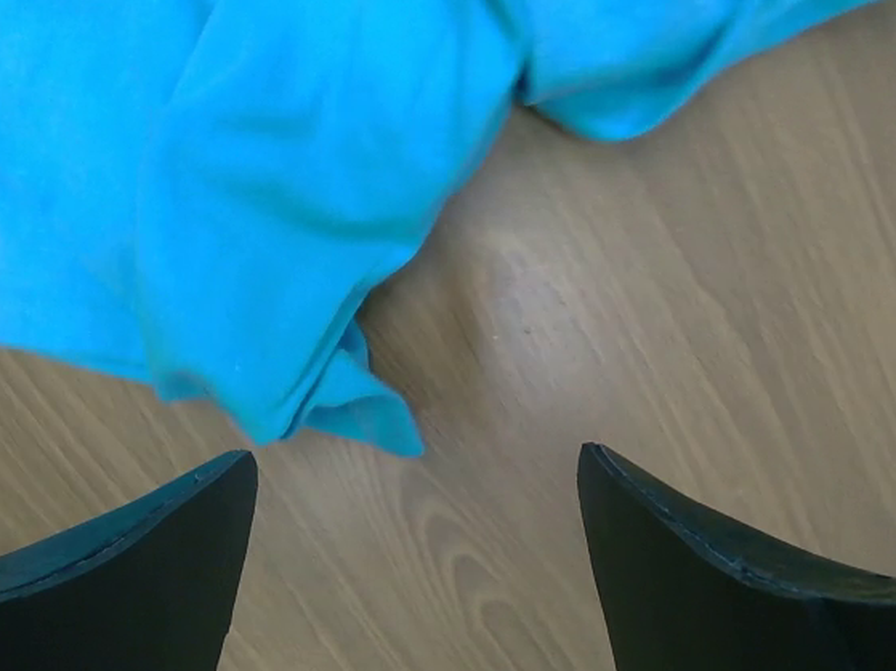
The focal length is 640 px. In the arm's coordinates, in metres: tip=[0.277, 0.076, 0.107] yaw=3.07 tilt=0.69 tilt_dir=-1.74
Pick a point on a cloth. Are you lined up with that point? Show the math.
Cloth: pixel (218, 162)
Where the gripper would land if it went straight down: (407, 407)
Offset right in the image ≈ -0.053 m
Offset up in the image ≈ 0.075 m
Image right, in the arm's axes = (cos(yaw), sin(yaw)) = (cos(3.07), sin(3.07)) = (-0.997, 0.072)
Image up, in the arm's axes = (-sin(yaw), cos(yaw)) = (-0.072, -0.997)
Move = offset right × image right + offset up × image up = -0.053 × (-0.997, 0.072) + 0.075 × (-0.072, -0.997) = (0.047, -0.079) m
Target = tip + move = (0.277, 0.076) + (0.047, -0.079) = (0.324, -0.003) m
Distance to move = √(0.047² + (-0.079)²) = 0.092 m
Lined up (within 0.02 m)? 0.092 ≥ 0.02, so no
